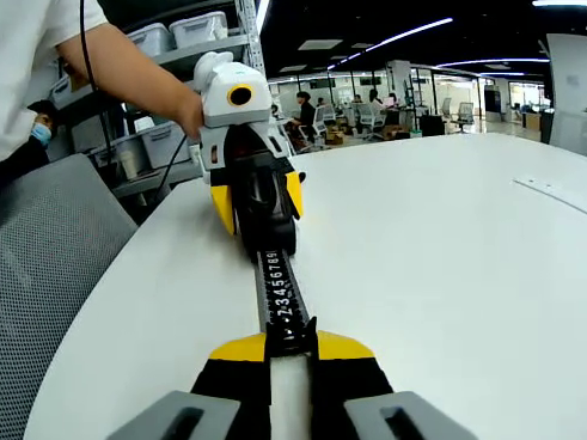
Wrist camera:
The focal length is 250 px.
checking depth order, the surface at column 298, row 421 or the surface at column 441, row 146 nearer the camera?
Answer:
surface at column 298, row 421
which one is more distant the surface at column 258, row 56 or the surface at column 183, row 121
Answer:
surface at column 258, row 56
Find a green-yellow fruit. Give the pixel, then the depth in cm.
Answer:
no green-yellow fruit visible
